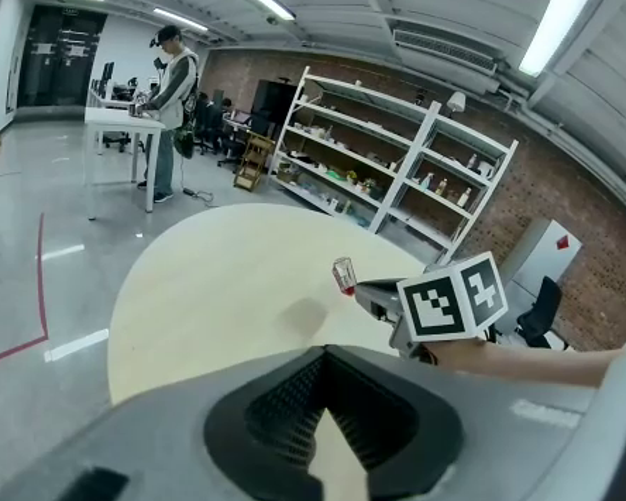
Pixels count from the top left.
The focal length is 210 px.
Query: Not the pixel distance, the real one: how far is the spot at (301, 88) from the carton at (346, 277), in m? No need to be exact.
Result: 3.4
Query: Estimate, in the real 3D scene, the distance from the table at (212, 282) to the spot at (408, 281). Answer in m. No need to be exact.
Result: 0.3
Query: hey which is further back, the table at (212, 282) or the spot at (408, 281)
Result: table at (212, 282)
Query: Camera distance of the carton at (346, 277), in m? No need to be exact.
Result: 0.3
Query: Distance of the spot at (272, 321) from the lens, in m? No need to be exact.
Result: 0.3
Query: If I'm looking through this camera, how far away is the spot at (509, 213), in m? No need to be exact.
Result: 2.2
